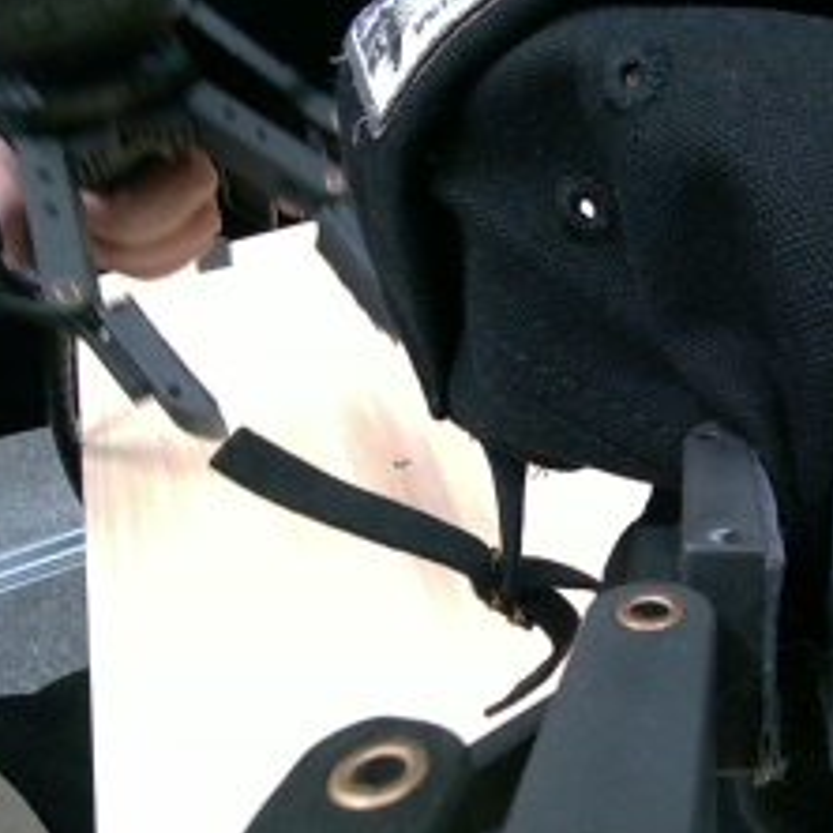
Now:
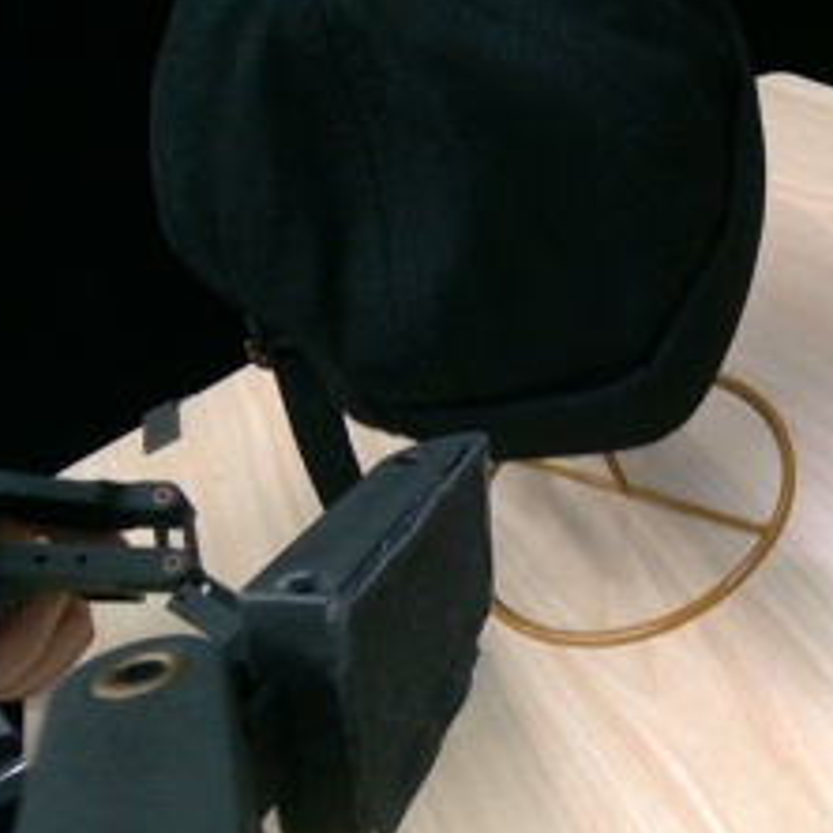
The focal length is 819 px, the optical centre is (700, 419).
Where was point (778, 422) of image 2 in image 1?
hidden
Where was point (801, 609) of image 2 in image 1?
hidden
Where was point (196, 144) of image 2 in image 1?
moved
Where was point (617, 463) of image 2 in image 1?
hidden
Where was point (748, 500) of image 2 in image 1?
hidden
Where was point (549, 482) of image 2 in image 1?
hidden
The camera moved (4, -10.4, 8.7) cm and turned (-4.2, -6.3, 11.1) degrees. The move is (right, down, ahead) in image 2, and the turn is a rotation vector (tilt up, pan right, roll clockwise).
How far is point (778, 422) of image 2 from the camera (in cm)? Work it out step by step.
Match in image 1: hidden, so can't triangulate
Depth: about 38.2 cm
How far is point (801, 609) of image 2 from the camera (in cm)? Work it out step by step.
Match in image 1: hidden, so can't triangulate
Depth: about 31.5 cm
